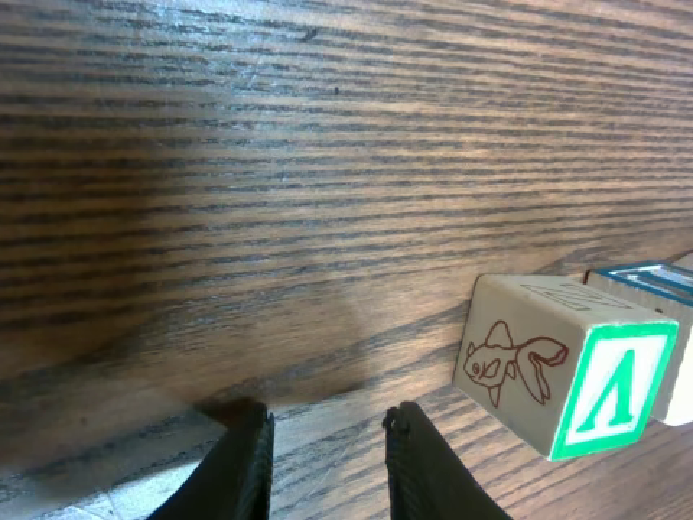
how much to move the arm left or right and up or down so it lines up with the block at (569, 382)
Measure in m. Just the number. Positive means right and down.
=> [0.05, -0.01]
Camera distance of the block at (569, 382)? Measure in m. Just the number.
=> 0.09
